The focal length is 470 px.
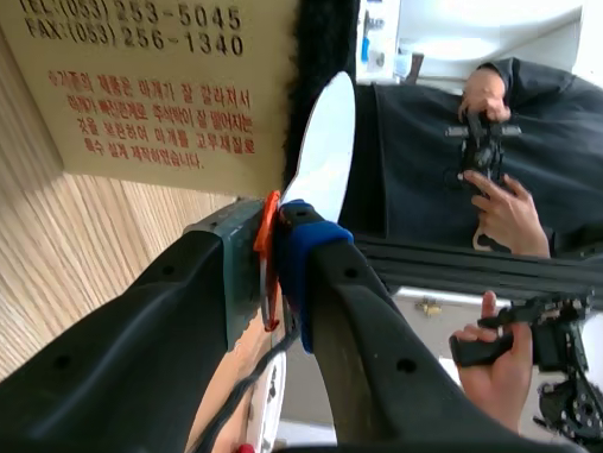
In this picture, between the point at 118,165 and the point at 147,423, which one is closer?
the point at 147,423

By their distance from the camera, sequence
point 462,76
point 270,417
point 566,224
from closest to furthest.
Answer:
point 270,417, point 566,224, point 462,76

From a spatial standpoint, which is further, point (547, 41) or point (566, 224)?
point (547, 41)

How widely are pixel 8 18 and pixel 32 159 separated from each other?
5.2 centimetres

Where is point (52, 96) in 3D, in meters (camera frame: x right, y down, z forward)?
(-0.089, -0.046, 0.166)

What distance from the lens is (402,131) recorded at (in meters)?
1.00

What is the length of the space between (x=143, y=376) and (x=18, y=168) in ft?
0.44

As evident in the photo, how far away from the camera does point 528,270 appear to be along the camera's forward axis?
0.76m

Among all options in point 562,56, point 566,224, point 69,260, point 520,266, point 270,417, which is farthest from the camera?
point 562,56

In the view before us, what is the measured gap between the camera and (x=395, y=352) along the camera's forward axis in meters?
0.07

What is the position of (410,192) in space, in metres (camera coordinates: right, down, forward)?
(0.231, -0.074, 0.981)

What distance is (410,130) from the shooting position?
993 mm

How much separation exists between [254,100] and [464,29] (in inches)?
111.25

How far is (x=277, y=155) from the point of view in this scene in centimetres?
16.1

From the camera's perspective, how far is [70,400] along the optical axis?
0.06 m

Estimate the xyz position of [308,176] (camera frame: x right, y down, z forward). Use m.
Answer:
(0.002, -0.016, 0.145)

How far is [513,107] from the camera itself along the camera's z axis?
3.365ft

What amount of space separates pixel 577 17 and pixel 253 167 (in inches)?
105.46

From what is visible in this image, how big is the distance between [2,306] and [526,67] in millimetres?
1109

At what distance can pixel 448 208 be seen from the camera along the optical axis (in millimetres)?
966

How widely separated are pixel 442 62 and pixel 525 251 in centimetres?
229.5

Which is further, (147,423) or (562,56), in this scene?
(562,56)

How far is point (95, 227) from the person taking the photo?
22.4 centimetres
